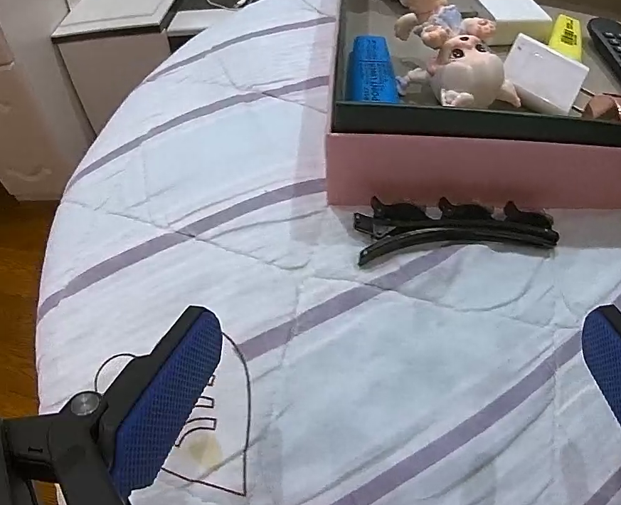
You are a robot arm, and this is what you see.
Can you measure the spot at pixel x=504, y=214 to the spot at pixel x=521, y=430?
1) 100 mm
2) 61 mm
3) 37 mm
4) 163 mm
1) 100 mm
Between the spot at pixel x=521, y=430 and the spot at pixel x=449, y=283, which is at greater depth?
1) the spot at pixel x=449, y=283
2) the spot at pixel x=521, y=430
1) the spot at pixel x=449, y=283
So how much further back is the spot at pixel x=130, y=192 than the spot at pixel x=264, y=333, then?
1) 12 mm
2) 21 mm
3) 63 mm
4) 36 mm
4) 36 mm
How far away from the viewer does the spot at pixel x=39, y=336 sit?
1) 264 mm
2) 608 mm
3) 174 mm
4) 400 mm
3) 174 mm
